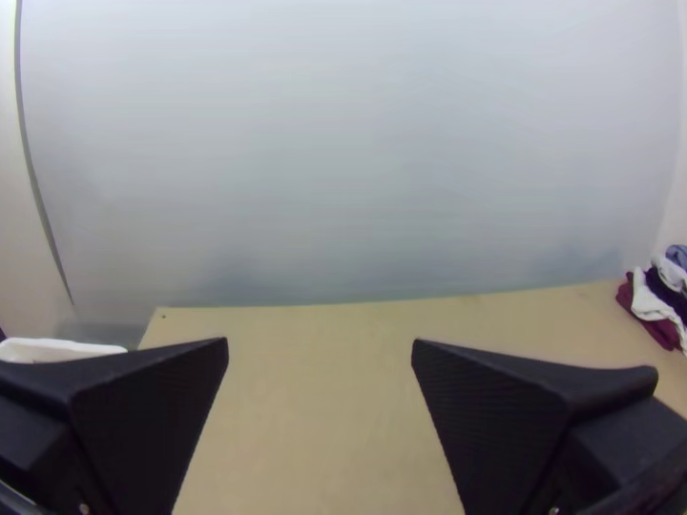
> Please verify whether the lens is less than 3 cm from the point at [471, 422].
No
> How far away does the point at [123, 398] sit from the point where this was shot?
5.1 cm
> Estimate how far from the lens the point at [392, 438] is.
35.5 cm
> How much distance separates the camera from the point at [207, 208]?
60.4 cm
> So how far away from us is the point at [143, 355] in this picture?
6.7 cm
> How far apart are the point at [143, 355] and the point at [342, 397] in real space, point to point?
38.1 cm
